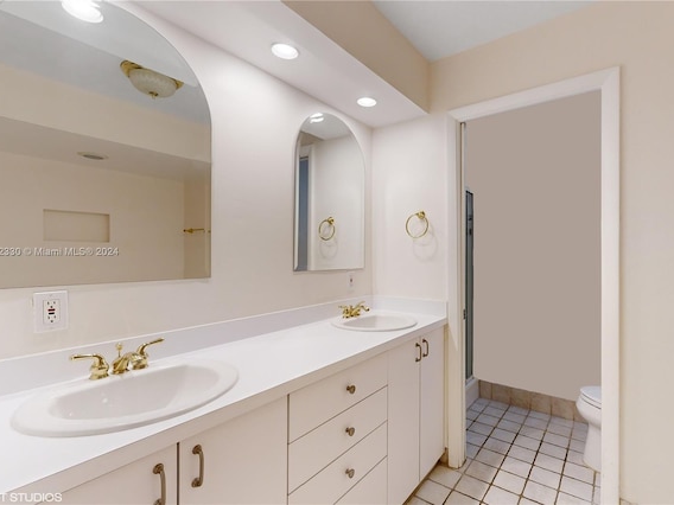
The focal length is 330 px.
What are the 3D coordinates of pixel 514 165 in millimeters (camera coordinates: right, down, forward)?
(1478, -725, 2741)

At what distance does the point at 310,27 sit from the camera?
1273 millimetres

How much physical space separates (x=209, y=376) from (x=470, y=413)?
7.56 feet

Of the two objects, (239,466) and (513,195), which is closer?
(239,466)

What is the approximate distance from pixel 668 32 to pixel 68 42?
7.58ft

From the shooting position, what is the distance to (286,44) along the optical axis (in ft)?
4.55

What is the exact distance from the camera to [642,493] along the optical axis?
145cm

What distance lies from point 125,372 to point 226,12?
1263 mm

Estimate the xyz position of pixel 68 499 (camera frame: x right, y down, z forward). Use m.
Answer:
(-0.49, 0.45, 0.62)

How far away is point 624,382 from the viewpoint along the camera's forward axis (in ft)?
4.92

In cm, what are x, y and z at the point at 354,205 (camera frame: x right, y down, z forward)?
(12, -31, 220)

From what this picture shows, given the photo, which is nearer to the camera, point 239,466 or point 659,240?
point 239,466

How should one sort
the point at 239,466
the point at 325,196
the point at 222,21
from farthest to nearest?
the point at 325,196
the point at 222,21
the point at 239,466

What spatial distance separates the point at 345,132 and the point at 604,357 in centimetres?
183

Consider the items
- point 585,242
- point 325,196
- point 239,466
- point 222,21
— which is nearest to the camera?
point 239,466

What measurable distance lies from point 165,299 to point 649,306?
2.03 metres

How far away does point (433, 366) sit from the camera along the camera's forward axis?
6.09 feet

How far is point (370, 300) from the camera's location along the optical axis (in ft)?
7.50

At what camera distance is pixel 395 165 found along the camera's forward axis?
2.23m

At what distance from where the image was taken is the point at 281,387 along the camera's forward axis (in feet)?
3.23

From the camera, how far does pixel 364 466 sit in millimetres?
1336

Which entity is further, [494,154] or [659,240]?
[494,154]

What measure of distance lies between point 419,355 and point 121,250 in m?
1.39
